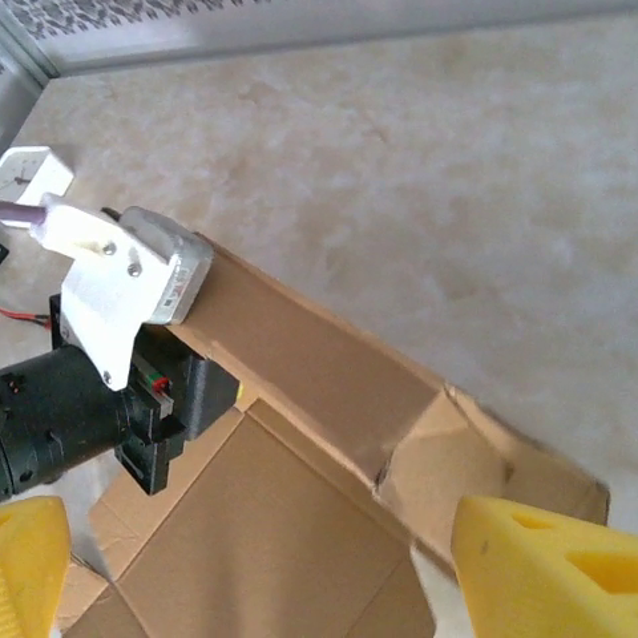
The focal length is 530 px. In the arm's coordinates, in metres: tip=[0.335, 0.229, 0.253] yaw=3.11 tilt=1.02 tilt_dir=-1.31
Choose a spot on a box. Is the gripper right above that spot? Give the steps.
Box: at (289, 517)
Spot straight below the gripper: (444, 581)
Error right in the image ≈ -0.089 m
Error up in the image ≈ 0.039 m
Image right, in the arm's axes = (cos(yaw), sin(yaw)) = (cos(3.11), sin(3.11)) = (-1.000, 0.032)
Image up, in the arm's axes = (-sin(yaw), cos(yaw)) = (-0.032, -1.000)
Move = error right × image right + error up × image up = -0.089 × (-1.000, 0.032) + 0.039 × (-0.032, -1.000) = (0.088, -0.042) m
Target = tip + move = (0.335, 0.229) + (0.088, -0.042) = (0.423, 0.187) m
Length of the move = √(0.088² + (-0.042)²) = 0.098 m
Lined up (within 0.02 m)? 0.098 ≥ 0.02, so no
